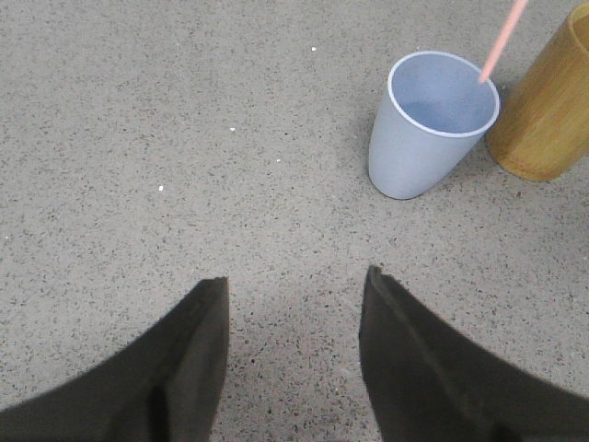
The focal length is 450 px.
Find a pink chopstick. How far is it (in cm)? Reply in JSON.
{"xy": [500, 41], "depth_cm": 28.6}
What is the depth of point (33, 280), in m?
0.323
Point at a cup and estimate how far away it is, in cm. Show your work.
Location: (436, 110)
Opposite edges: (370, 175), (472, 63)
Span in pixels = √((472 - 370)² + (175 - 63)²) = 151 px
Actual span ≈ 11.3 cm
Distance = focal length · actual span / span in pixels = 450 · 11.3 / 151 = 33.7 cm
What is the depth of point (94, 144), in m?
0.386
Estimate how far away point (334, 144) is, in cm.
41.3
